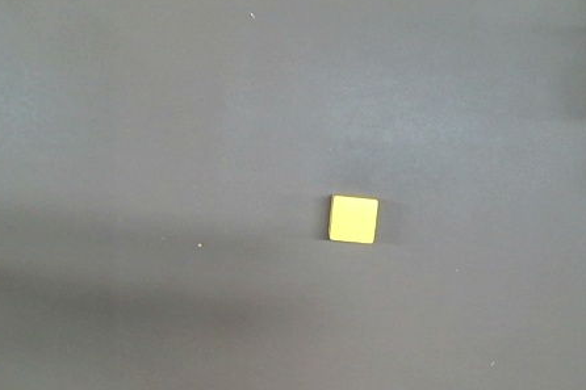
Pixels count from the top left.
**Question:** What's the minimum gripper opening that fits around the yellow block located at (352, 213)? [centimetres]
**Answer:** Approximately 5.3 centimetres.

